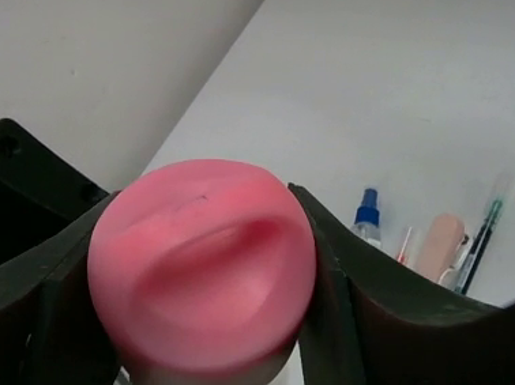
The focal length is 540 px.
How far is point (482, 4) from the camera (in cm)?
59.8
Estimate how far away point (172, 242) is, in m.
0.10
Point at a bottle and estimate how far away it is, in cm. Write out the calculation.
Pixel: (202, 252)
Edge pixels: (94, 306), (305, 306)
Apparent size = 305 - 94 = 211 px
Physical size ~ 3.9 cm
Depth = focal length * physical size / apparent size = 540 * 3.9 / 211 = 10.0 cm
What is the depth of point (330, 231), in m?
0.11
